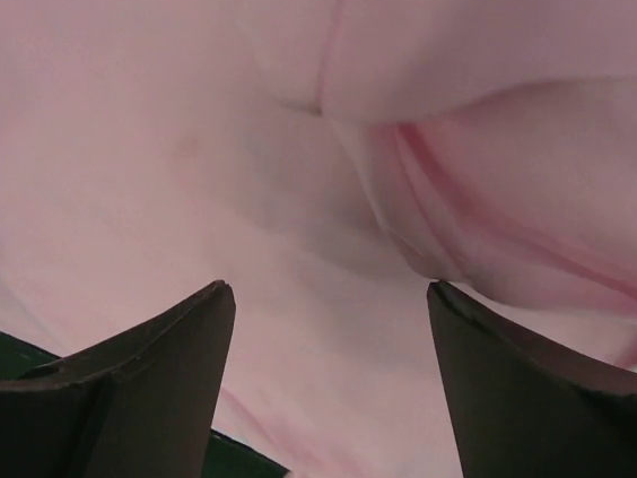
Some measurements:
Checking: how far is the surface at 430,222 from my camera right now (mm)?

151 millimetres

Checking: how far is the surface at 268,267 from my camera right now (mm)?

187 millimetres

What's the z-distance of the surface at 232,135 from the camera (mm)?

154 millimetres

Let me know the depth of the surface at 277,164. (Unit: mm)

156 millimetres

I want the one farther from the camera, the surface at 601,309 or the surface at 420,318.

the surface at 420,318

